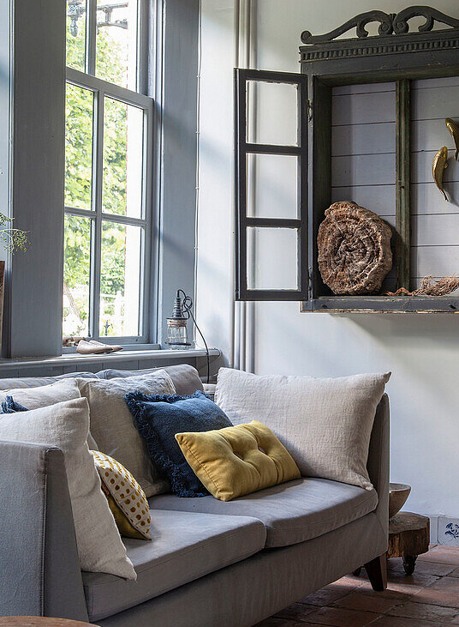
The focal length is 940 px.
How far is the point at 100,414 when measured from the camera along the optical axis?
132 inches

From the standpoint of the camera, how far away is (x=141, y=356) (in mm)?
4730

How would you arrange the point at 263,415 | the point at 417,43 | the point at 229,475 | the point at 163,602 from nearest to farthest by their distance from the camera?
the point at 163,602, the point at 229,475, the point at 263,415, the point at 417,43

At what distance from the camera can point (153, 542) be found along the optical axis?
2701mm

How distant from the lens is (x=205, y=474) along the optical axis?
344cm

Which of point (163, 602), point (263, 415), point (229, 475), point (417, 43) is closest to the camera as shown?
point (163, 602)

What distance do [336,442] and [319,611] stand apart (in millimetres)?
682

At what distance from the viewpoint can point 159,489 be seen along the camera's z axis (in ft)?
11.6

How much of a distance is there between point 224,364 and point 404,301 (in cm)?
122

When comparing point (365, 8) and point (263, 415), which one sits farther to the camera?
point (365, 8)

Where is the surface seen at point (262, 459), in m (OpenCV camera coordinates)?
(0.13, 0.57, 3.64)

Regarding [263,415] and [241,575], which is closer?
[241,575]

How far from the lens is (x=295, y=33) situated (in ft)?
17.9

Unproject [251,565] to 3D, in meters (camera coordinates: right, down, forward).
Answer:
(0.07, 0.81, 3.02)

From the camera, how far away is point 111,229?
5.37 meters

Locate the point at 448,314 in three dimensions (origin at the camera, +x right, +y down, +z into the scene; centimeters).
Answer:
(113, 0, 486)

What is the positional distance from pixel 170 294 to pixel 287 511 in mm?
2584

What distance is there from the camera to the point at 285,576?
126 inches

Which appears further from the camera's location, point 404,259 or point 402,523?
point 404,259

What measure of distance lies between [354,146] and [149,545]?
3.18 m

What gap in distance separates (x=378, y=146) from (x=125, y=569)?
3.40 meters

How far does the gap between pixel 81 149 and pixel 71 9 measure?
2.40ft

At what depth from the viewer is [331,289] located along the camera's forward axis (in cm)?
514
